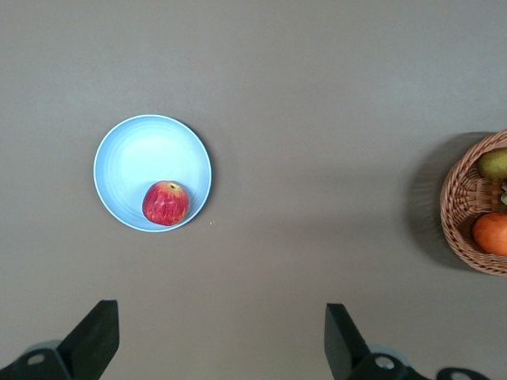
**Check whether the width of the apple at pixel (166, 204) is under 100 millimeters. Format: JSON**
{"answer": true}

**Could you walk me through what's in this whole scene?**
A light blue plate holding a red apple sits on a plain gray-beige surface, left of center. At the right edge, partly cut off, is a woven basket with a greenish-brown fruit and a round orange one. Two dark gripper fingers poke in from the bottom corners.

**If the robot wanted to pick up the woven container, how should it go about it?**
Move so all of it is in view, then grip the rim gently and keep it level so nothing rolls out.

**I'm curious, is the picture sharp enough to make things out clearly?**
Yes, the objects look reasonably sharp under soft, even lighting.

